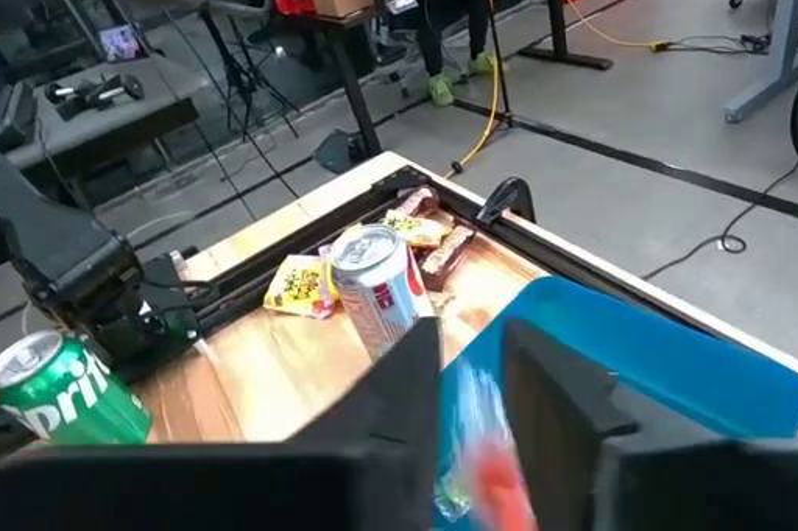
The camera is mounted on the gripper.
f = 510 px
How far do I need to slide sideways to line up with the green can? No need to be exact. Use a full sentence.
The left-right offset of the green can with respect to the end effector is 29 centimeters to the left.
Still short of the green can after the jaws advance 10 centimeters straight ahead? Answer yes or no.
Yes.
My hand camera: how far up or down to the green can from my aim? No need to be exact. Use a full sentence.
The up/down move of the end effector in its own frame that lines it up with the green can is 17 centimeters down.
